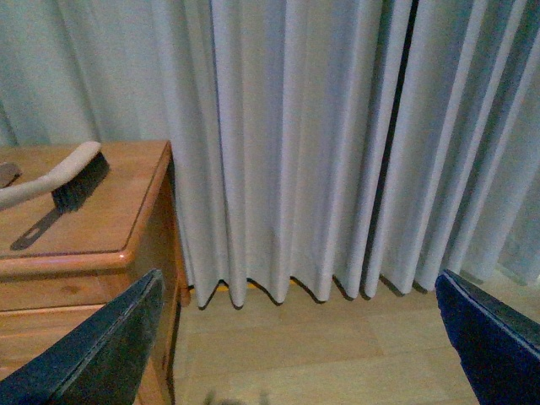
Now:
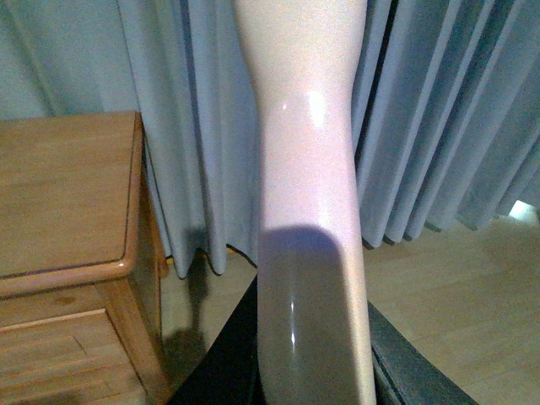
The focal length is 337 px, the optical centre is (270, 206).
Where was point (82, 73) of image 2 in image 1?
[125, 106]
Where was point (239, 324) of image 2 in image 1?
on the gripper
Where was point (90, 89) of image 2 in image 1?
[131, 120]
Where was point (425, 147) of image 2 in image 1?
[453, 185]
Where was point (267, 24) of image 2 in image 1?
out of view
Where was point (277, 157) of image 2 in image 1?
moved
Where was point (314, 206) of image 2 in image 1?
moved
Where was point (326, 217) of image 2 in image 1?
moved
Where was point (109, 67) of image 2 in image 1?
[147, 100]
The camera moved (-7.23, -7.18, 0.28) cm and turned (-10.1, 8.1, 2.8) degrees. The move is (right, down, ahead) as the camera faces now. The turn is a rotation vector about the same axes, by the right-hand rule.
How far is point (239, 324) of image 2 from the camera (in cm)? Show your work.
In image 1: it moves with the camera, so can't triangulate
Estimated depth ≈ 7.8 cm
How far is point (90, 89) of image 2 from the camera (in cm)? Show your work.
In image 1: (131, 120)
Lens distortion: small
Corrected for the turn = (131, 120) rotated by (10.1, -8.1, -2.8) degrees = (53, 53)
Disparity in x = 53 - 90 = -37 px
Pixels from centre = 53 - 270 = -217 px
Depth = (focal length × move right - pixels from centre × move ahead) / disparity = (337 × (-7.23) - (-217) × 0.28) / (-37) = (-2436.51 - (-60.76)) / (-37) = -2375.75 / (-37) = 64.2 cm
